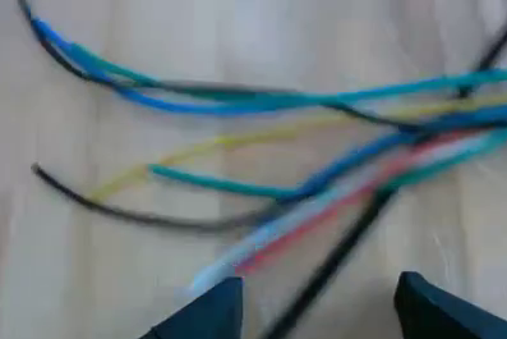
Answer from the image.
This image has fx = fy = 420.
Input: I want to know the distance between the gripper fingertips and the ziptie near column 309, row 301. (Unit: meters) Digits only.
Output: 0.009
